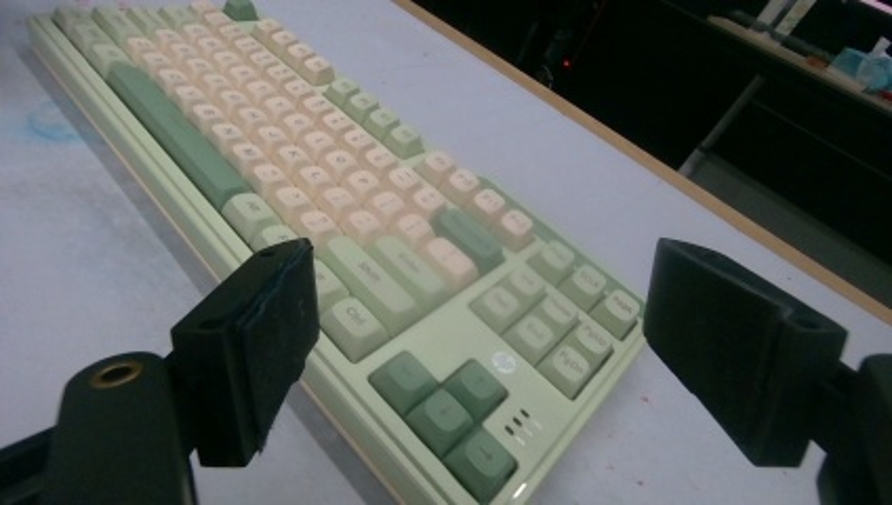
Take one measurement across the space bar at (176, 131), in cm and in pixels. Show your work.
Actual size ≈ 1.6 cm
Endpoints: (162, 144), (187, 122)
Apparent size = √((187 - 162)² + (144 - 122)²) = 33 px
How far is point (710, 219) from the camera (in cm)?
40.3
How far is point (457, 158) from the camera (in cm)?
34.2
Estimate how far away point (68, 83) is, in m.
0.248
